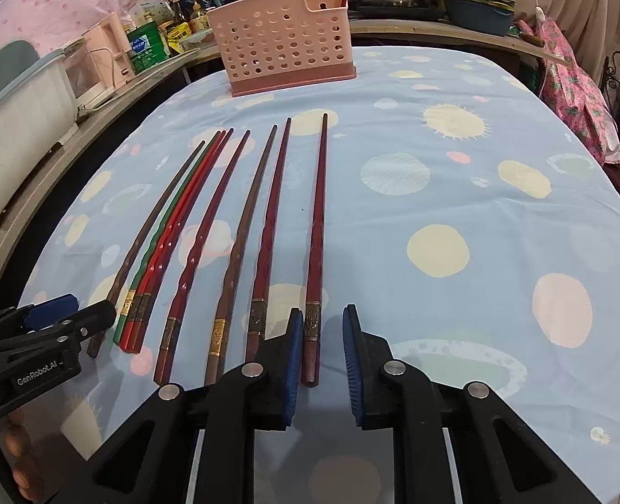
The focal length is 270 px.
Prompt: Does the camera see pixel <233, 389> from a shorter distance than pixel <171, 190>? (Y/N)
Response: Y

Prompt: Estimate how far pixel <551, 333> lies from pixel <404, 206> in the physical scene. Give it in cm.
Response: 11.6

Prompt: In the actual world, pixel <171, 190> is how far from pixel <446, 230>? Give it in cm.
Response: 22.8

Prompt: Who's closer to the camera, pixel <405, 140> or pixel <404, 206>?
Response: pixel <404, 206>

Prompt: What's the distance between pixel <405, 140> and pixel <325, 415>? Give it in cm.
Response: 20.3

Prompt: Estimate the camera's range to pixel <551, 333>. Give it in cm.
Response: 9.4

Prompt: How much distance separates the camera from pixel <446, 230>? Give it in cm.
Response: 14.5

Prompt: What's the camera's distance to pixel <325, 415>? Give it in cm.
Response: 10.3

